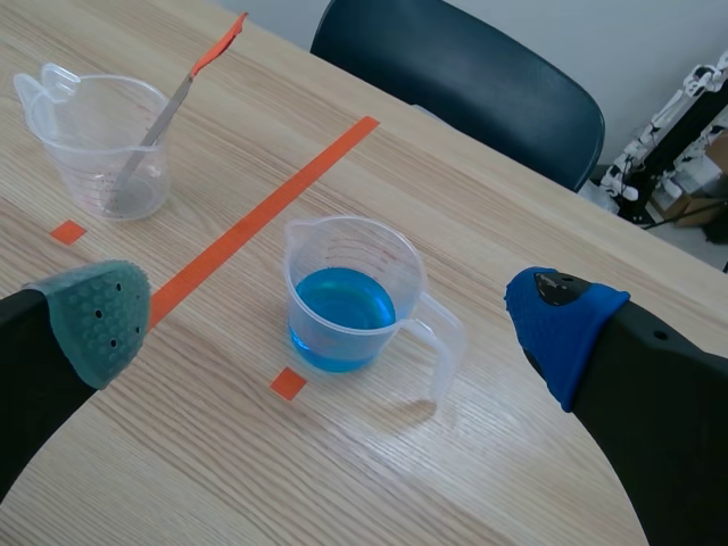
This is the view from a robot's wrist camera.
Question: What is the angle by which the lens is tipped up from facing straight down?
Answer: 38°

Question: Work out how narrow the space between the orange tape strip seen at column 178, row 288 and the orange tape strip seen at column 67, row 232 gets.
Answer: 83 mm

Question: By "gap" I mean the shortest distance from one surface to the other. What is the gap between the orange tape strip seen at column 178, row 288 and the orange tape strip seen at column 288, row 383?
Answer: 96 mm

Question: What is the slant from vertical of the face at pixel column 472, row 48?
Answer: 41°

